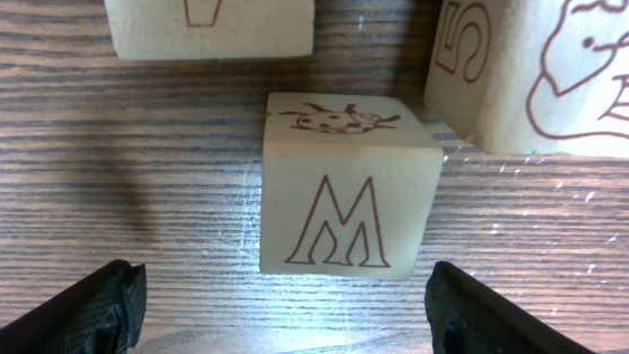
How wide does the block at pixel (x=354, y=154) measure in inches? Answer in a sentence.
Side to side, the width of the block at pixel (x=354, y=154) is about 1.2in.
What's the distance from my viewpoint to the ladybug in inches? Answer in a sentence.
The estimated depth of the ladybug from the camera is 2.8in.
